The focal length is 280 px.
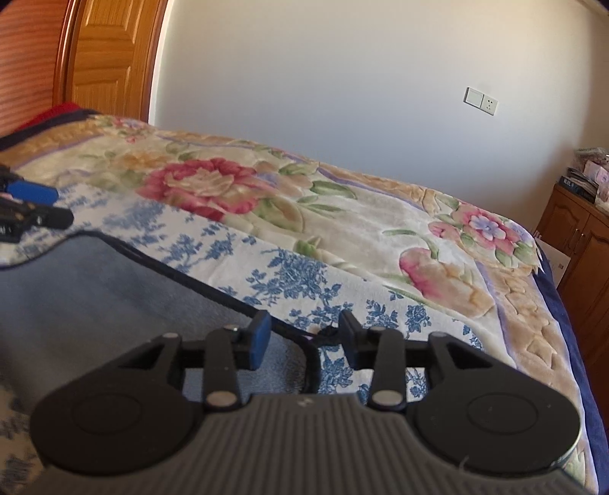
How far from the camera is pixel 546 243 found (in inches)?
37.05

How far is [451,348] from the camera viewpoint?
7.7 cm

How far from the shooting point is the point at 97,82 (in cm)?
99.8

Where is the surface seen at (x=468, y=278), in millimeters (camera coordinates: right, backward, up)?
(255, -388, -45)

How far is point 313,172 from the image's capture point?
622mm

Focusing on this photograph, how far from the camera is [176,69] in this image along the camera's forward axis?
135.0 centimetres

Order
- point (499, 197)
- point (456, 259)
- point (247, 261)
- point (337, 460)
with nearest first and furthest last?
1. point (337, 460)
2. point (247, 261)
3. point (456, 259)
4. point (499, 197)

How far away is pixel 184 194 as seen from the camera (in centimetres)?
42.6

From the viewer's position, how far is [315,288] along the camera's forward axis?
27.7 cm

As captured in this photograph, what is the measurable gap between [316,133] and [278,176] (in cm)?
87.4

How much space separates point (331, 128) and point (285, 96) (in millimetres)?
294

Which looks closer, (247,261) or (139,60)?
(247,261)

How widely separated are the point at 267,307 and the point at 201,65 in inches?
64.98

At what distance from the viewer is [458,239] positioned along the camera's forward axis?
509 mm

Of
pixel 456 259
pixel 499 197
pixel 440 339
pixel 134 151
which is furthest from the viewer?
pixel 499 197

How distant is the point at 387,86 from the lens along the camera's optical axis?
3.697 feet

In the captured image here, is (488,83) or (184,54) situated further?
(184,54)

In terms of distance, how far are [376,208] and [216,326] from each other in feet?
1.381

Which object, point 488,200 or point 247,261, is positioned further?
point 488,200

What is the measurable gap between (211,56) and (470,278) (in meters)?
1.646

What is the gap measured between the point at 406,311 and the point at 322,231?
193 mm

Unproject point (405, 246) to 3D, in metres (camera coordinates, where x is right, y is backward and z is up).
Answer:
(0.158, -0.429, 0.005)

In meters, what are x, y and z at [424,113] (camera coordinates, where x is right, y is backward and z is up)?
(0.560, -1.133, 0.642)
